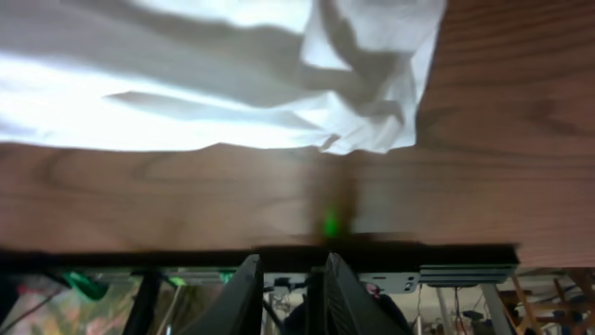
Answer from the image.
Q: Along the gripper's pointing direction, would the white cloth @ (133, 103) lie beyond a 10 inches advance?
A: no
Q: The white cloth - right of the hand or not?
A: no
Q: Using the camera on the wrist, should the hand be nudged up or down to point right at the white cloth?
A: up
